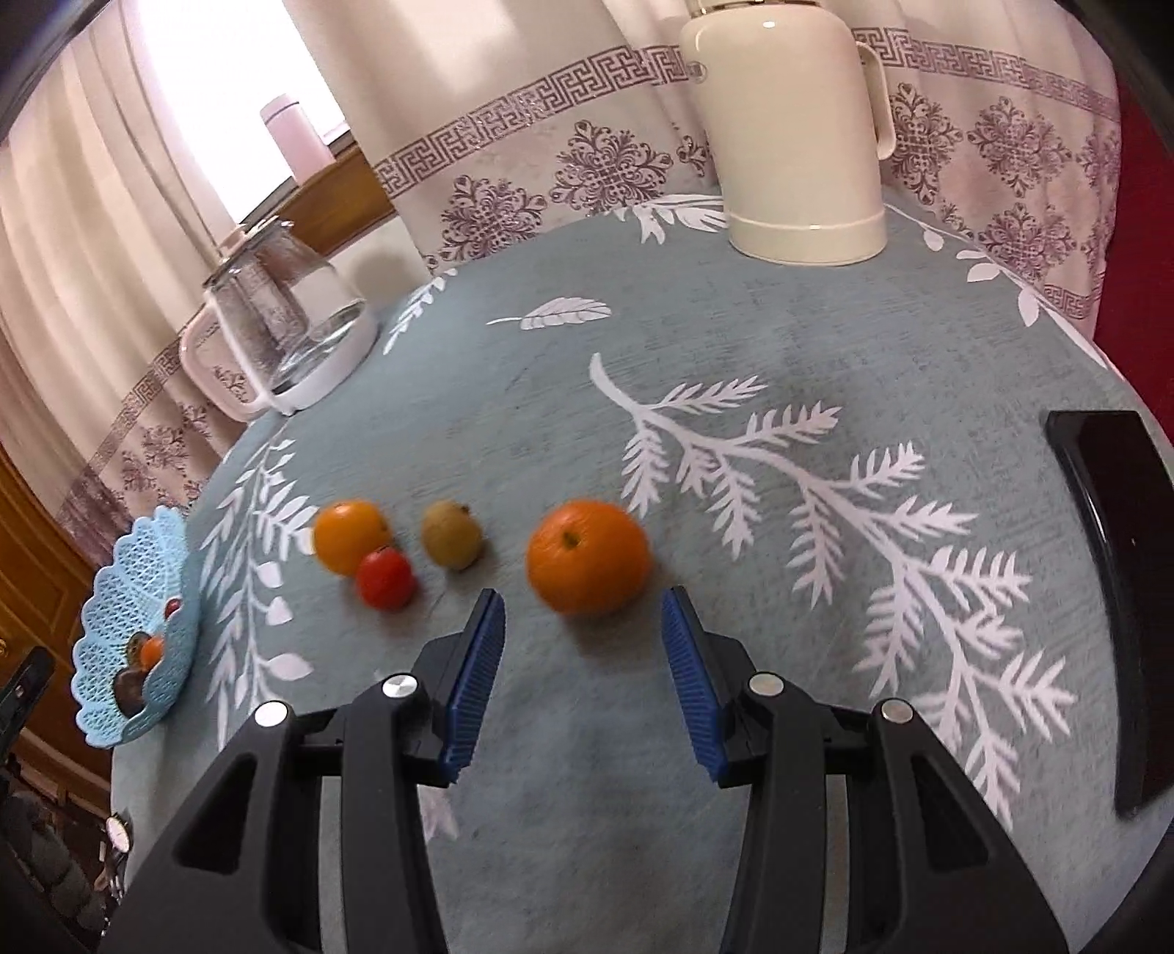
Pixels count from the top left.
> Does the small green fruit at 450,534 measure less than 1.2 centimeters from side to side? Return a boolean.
false
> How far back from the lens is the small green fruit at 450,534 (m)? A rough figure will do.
around 0.17 meters
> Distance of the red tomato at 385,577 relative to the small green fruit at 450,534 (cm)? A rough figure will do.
around 4 centimeters
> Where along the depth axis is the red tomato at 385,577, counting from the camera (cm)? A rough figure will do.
around 17 centimeters
